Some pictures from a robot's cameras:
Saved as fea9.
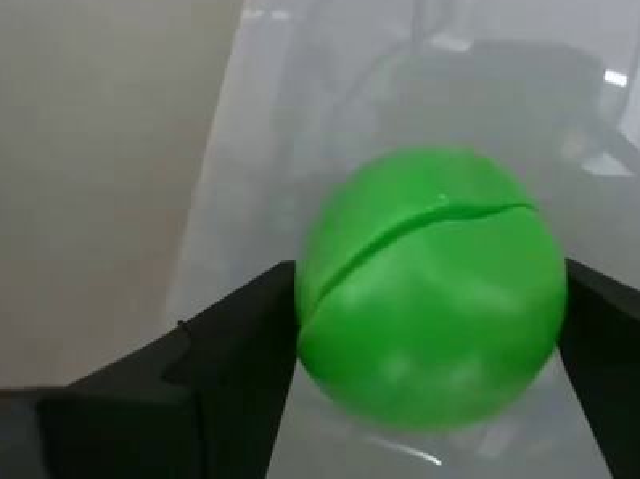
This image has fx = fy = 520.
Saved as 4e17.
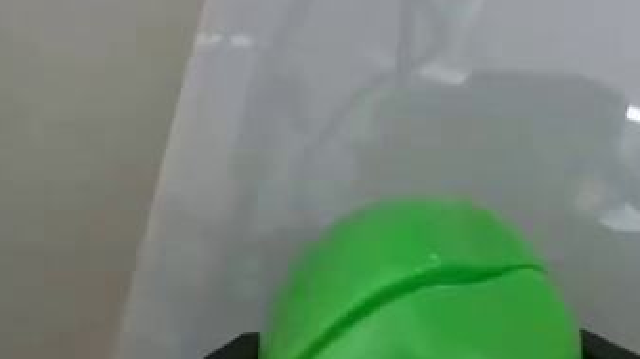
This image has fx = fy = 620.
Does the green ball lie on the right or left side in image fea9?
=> right
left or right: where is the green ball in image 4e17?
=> right
